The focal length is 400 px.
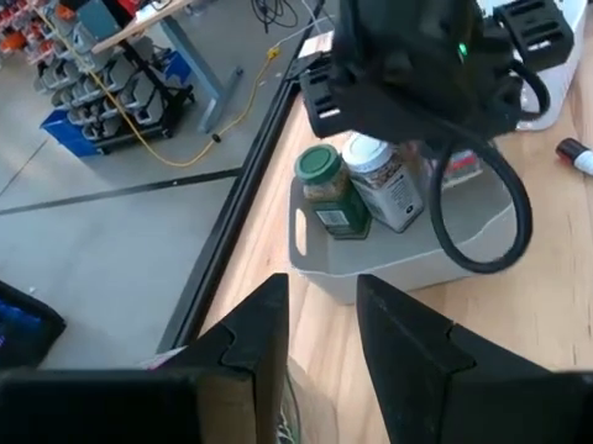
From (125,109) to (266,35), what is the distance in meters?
1.314

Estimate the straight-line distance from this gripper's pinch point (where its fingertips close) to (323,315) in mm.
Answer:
307

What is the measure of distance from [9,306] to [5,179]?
2814 mm

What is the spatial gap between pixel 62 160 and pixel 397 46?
14.403ft

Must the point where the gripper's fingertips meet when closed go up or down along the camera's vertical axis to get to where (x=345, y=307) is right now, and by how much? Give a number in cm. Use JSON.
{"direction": "down", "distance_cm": 6.6}

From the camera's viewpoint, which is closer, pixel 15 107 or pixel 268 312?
pixel 268 312

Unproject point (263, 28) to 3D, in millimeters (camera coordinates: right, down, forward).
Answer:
(-281, -1652, 3415)

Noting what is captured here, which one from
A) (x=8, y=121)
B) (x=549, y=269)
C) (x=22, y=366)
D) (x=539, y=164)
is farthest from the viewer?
(x=8, y=121)

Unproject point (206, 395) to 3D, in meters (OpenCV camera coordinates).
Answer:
(-0.009, 0.017, 0.038)

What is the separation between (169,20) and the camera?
8.217 ft

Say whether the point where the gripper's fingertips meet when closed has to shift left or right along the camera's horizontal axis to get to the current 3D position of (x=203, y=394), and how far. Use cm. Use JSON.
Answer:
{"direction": "left", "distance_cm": 1.7}

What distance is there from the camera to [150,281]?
6.715 ft

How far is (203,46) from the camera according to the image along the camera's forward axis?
151.21 inches

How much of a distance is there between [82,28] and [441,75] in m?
2.843

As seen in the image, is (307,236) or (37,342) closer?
(307,236)

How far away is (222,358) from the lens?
6.2 cm

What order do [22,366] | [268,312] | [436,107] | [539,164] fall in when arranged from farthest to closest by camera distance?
[22,366] → [539,164] → [436,107] → [268,312]

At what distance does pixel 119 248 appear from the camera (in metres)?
2.392

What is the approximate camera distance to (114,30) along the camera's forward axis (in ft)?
7.560

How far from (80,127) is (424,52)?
12.078 ft

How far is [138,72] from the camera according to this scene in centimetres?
281.6

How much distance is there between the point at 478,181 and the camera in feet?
1.323

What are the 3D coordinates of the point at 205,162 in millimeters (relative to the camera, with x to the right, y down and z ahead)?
(-574, -378, 2520)

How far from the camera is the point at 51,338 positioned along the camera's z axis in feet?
6.942

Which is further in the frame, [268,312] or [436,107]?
[436,107]

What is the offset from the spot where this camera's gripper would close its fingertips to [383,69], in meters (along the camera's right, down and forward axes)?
(0.028, -0.083, 0.057)

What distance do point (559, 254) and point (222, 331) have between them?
349 millimetres
